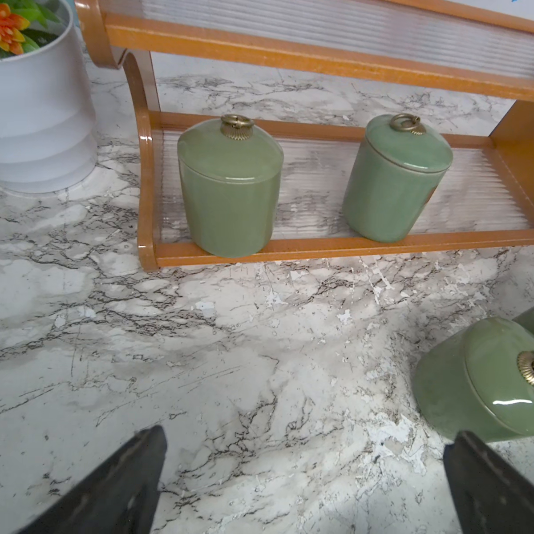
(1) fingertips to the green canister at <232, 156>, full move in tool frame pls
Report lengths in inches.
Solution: left: 1.9 in, then up: 2.4 in, then forward: 5.9 in
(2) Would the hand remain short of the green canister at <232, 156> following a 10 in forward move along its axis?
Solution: no
